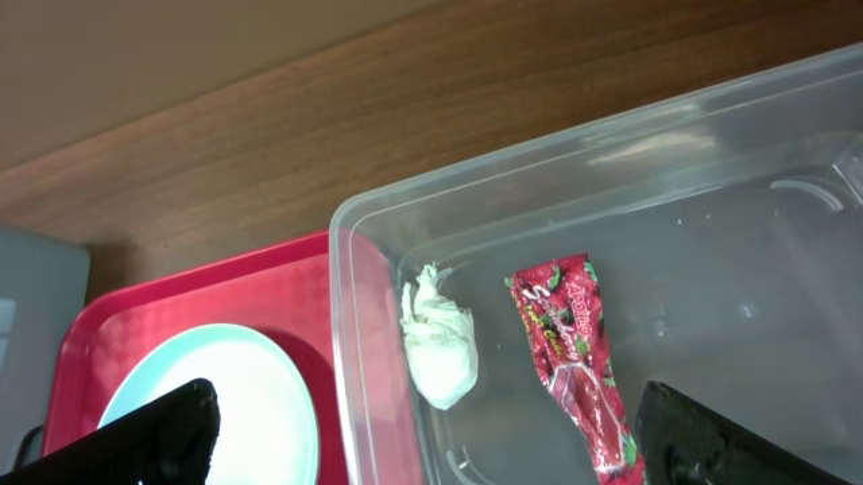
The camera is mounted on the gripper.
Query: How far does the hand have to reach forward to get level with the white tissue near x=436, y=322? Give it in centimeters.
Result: That'd be 15.7 cm.
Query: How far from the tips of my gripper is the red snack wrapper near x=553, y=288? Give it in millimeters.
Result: 204 mm away.
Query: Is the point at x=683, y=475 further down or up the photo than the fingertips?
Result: In the photo, the point at x=683, y=475 appears further down.
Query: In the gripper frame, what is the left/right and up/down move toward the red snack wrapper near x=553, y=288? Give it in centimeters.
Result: It's 8.0 cm right and 7.4 cm down in the gripper's frame.
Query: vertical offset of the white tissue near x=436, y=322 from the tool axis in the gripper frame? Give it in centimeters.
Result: The gripper's vertical error to the white tissue near x=436, y=322, expressed in its own frame, is 8.9 cm down.
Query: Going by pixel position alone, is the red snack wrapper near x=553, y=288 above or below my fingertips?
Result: The red snack wrapper near x=553, y=288 appears above the fingertips in the image.
